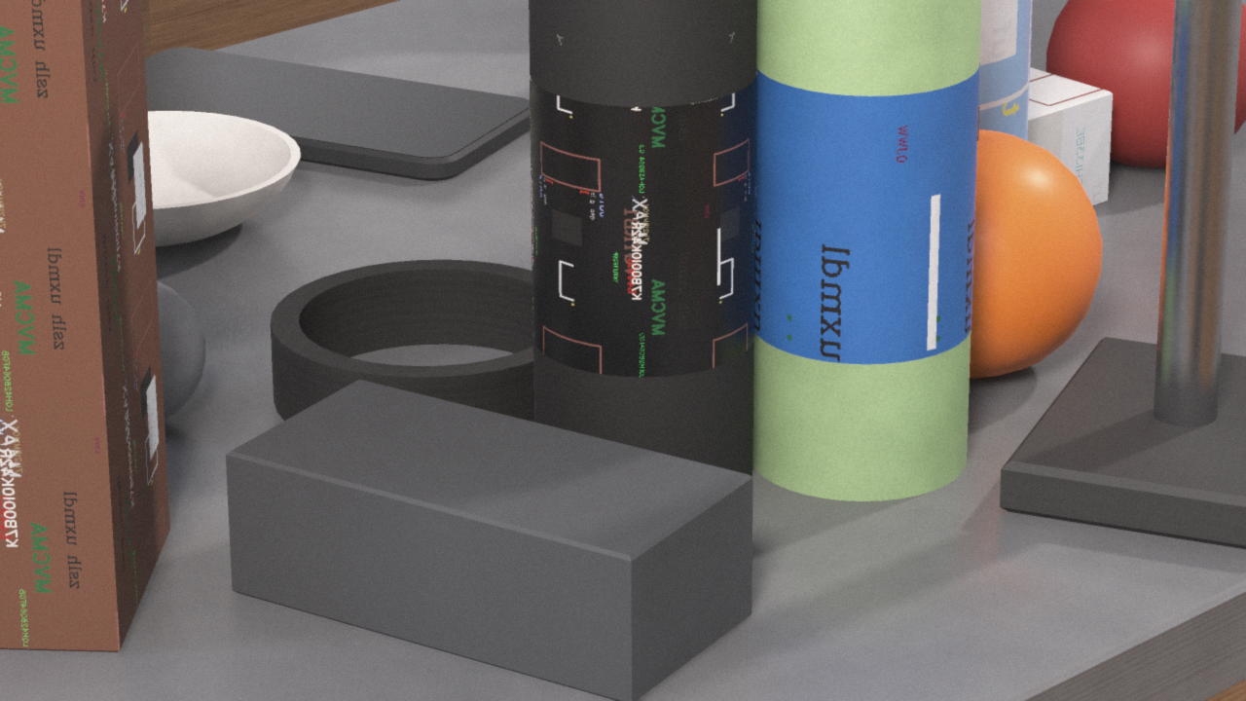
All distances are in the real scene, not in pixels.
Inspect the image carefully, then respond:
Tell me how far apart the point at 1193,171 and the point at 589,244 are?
162mm

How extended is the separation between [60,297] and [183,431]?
0.169 metres

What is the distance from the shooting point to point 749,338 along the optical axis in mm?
1014

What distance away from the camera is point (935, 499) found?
40.17 inches

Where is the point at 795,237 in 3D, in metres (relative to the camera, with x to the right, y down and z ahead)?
(0.046, -0.030, 0.999)

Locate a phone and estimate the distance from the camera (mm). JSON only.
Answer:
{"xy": [343, 111], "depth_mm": 1305}

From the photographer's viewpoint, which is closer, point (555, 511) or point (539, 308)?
point (555, 511)

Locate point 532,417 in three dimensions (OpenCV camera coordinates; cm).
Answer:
(-2.5, 1.9, 105.6)

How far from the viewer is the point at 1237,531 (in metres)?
0.987

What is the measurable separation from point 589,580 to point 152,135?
405mm

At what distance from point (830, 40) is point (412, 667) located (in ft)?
0.640

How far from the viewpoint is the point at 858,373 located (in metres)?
1.006

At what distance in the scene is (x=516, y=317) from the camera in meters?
1.114

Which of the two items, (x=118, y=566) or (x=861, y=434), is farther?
(x=861, y=434)

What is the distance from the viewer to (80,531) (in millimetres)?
924

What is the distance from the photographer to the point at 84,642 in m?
0.936

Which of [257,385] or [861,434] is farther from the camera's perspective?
[257,385]

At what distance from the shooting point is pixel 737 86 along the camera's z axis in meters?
0.980
